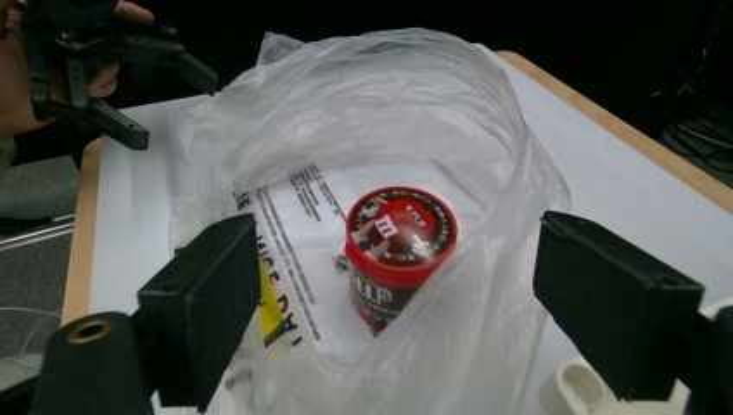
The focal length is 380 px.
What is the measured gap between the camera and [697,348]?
0.06 metres

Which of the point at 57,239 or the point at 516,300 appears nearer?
the point at 516,300

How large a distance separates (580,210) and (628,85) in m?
1.35

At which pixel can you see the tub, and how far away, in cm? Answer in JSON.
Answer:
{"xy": [398, 251], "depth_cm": 20.2}

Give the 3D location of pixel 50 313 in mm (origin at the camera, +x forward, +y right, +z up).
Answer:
(988, -834, -281)

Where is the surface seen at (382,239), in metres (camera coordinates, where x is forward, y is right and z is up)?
(0.207, 0.009, -0.017)

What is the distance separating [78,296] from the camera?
10.78 inches

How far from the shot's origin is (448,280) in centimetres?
17.0

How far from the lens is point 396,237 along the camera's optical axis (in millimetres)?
207

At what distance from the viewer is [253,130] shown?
12.22 inches

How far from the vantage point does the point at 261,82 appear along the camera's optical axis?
0.28 metres

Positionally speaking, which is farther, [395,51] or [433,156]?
[433,156]

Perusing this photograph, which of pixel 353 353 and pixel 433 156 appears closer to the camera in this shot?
pixel 353 353

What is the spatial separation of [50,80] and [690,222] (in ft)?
1.73

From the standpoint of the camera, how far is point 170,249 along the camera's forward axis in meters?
0.29

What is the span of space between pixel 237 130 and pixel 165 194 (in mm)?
95

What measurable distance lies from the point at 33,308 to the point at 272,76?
1.15m

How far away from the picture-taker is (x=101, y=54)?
31.0 cm
